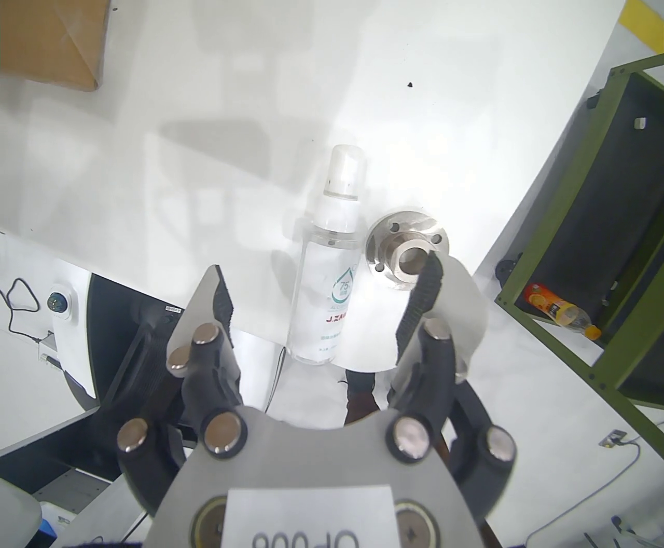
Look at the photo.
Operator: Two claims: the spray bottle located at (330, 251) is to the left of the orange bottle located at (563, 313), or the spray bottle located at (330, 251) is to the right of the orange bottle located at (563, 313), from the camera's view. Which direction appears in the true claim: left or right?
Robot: left
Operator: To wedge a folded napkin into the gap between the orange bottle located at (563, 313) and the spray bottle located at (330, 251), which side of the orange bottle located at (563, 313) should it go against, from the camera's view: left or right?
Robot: left
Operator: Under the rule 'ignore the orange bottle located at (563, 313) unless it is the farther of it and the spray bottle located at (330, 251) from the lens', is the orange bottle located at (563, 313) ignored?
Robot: no
